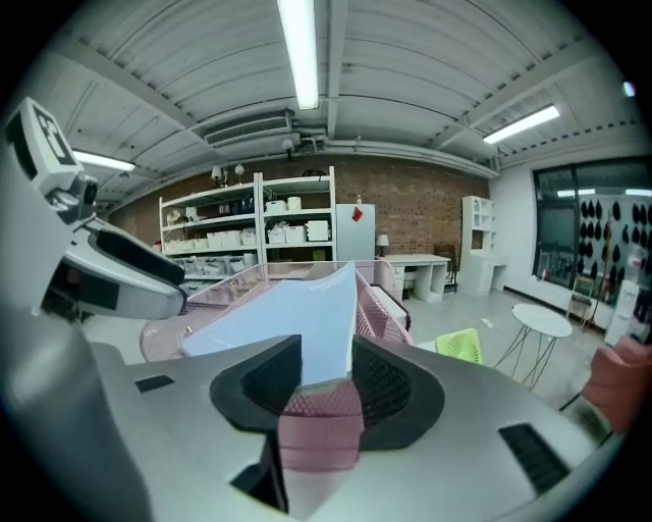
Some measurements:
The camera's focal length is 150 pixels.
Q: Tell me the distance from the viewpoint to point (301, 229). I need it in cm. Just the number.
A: 203
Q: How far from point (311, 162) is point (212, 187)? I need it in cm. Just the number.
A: 199
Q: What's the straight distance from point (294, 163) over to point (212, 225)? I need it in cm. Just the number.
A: 186
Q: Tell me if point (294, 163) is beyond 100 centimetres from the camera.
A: Yes.
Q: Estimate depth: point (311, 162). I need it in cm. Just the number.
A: 242
